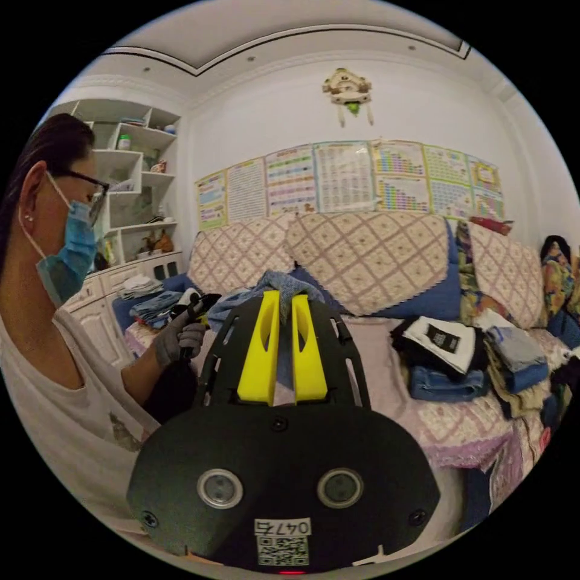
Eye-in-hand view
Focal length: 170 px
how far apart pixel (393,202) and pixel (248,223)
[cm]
It's about 151.7 cm.

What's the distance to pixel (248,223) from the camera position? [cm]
157.0 cm.

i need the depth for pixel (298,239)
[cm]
That's 141.1 cm.

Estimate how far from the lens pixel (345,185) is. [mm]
Depth: 1535 mm.

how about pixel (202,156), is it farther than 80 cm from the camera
Yes.

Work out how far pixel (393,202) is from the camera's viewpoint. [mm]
Around 1428 mm.

